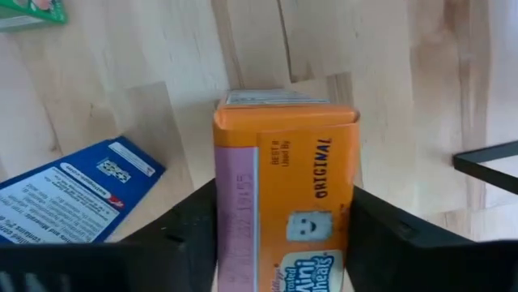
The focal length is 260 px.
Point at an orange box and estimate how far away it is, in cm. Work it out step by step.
Pixel: (282, 191)
Endpoints: (217, 191), (352, 191)
Size in the image = 352 - 217 = 135 px
True size: about 4.0 cm
Depth = focal length * true size / size in the image = 260 * 4.0 / 135 = 7.7 cm
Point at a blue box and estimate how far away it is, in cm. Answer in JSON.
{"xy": [73, 199], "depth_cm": 11.3}
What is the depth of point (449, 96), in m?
0.195
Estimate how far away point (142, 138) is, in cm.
19.4
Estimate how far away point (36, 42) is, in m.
0.177
